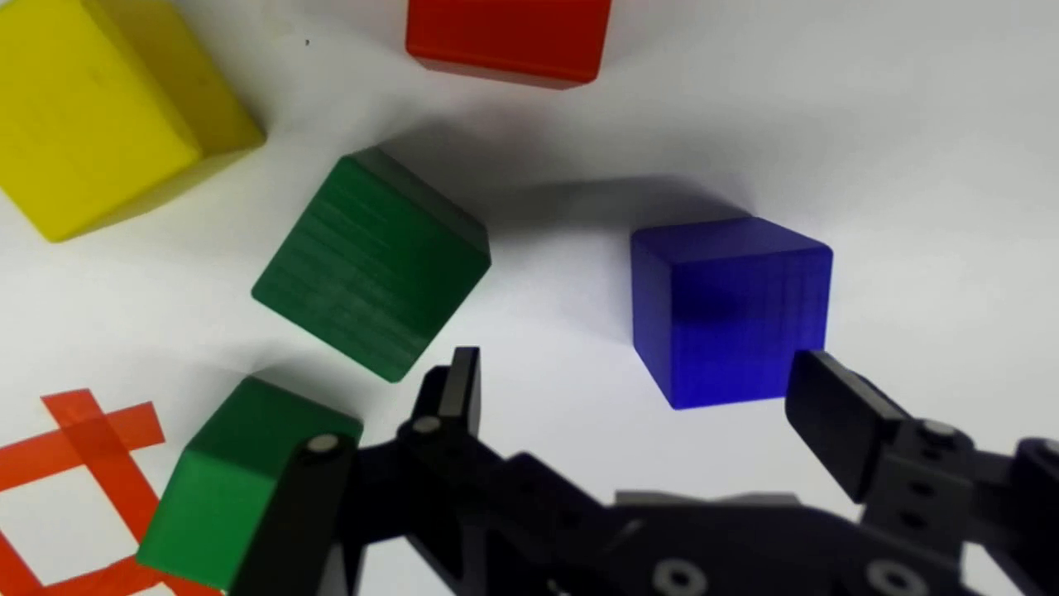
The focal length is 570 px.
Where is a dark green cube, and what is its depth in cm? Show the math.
Position in the image: (371, 265)
Opposite edges: (302, 214), (451, 316)
Size in pixels = sqrt((451 - 302)**2 + (316 - 214)**2) = 181 px
True size ~ 4.9 cm
Distance = focal length * true size / size in pixels = 570 * 4.9 / 181 = 15.4 cm
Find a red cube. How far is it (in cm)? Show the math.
Position in the image: (508, 33)
Opposite edges: (404, 45), (604, 45)
Size in pixels = 604 - 404 = 200 px
True size ~ 5.0 cm
Distance = focal length * true size / size in pixels = 570 * 5.0 / 200 = 14.2 cm
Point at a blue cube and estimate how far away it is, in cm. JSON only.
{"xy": [745, 323], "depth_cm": 17.3}
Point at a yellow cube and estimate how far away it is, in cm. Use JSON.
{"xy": [83, 124], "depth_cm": 14.1}
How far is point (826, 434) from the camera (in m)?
0.141
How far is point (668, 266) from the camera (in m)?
0.168
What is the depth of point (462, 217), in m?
0.189
